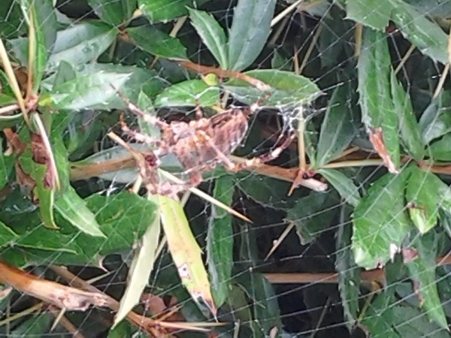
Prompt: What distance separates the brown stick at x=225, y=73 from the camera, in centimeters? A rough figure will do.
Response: Maybe 26cm.

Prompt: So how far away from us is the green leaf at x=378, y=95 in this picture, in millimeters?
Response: It's roughly 266mm from the lens.

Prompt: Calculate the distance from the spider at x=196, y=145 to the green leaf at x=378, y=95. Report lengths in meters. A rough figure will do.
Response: I'd say 0.05m.

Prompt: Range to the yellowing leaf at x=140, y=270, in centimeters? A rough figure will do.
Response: 26cm.

